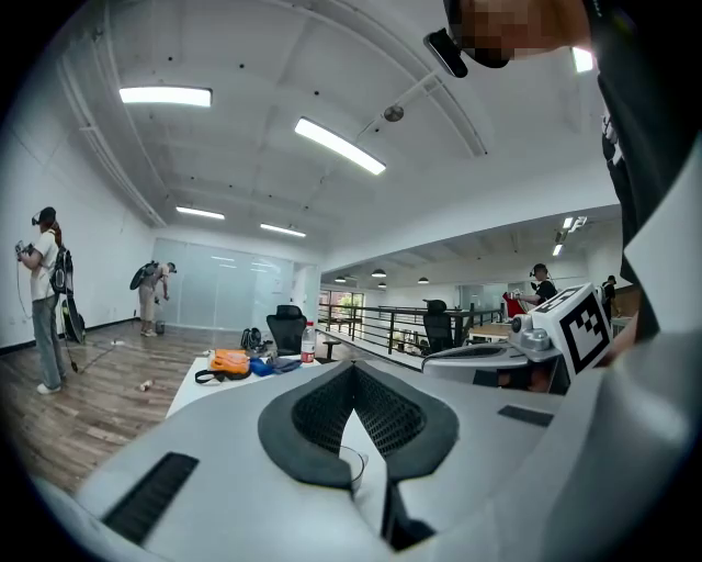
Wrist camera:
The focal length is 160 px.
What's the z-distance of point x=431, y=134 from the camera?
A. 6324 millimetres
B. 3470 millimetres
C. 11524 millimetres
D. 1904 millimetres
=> D. 1904 millimetres
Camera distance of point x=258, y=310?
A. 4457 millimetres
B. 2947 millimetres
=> A. 4457 millimetres
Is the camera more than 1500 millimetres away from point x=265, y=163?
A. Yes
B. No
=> A. Yes
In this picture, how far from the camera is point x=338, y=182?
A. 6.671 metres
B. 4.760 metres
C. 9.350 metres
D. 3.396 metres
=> D. 3.396 metres
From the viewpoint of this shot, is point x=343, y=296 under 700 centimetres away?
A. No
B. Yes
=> B. Yes
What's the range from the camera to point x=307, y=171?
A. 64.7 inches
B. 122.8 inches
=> B. 122.8 inches
